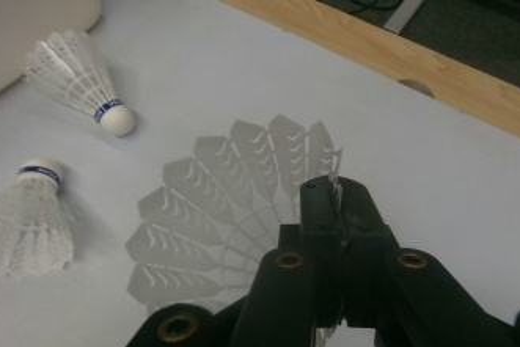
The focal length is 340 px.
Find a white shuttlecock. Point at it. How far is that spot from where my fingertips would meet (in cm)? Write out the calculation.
Where the fingertips would meet: at (323, 207), depth: about 11.2 cm
White shuttlecock: at (65, 68), depth: about 25.6 cm
Forward = object depth - fingertip depth = 25.6 - 11.2 = 14.4 cm
Right of the fingertips: about -18.3 cm
Down from the fingertips: about -9.7 cm
Distance = sqrt(forward^2 + right^2 + down^2) = sqrt(14.4^2 + (-18.3)^2 + (-9.7)^2) = 25.2 cm
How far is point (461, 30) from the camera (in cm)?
141.7
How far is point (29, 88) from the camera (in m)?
0.298
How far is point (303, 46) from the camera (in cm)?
35.8
